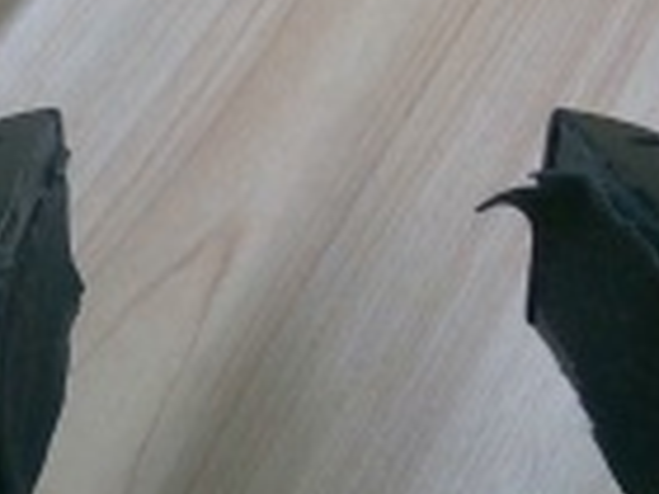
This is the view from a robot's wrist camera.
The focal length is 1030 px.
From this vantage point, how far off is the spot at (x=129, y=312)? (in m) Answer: About 0.152 meters
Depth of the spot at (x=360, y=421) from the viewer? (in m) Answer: About 0.153 meters
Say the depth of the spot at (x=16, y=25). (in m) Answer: About 0.160 meters
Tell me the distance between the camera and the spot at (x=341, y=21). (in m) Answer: About 0.169 meters
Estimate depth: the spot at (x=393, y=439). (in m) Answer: About 0.154 meters
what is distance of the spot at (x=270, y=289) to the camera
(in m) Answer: About 0.156 meters
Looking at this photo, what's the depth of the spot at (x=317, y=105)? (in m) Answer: About 0.165 meters
